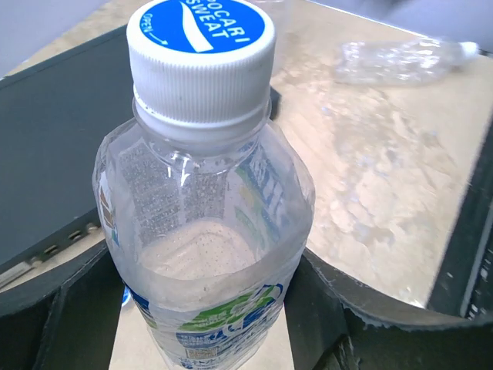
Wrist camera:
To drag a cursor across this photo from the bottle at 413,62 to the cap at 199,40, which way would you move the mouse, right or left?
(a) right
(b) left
b
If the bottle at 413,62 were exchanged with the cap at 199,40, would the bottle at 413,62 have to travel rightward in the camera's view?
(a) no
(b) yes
a
